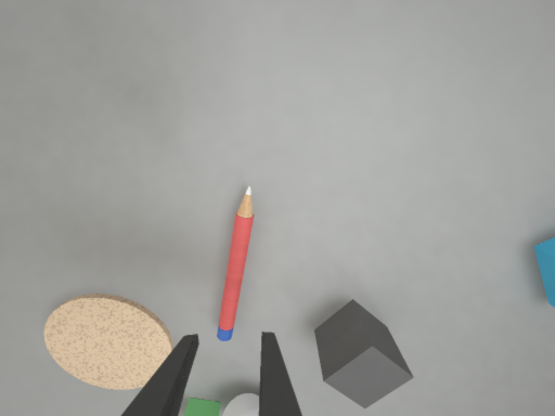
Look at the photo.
| point [544, 414] camera depth | 9 in |
| point [7, 197] camera range | 6 in |
| point [470, 120] depth estimate | 5 in |
